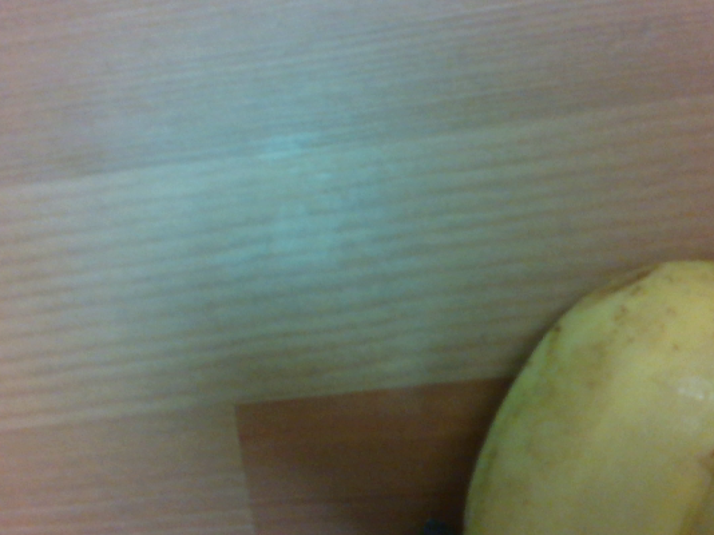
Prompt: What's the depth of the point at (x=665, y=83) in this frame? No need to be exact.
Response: About 12 cm

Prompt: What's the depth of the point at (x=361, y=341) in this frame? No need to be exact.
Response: About 13 cm

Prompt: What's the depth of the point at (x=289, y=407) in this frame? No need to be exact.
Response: About 13 cm

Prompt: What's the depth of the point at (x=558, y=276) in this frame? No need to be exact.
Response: About 12 cm

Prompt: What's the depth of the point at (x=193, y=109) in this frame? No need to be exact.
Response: About 12 cm

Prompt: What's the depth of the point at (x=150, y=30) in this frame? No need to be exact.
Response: About 12 cm

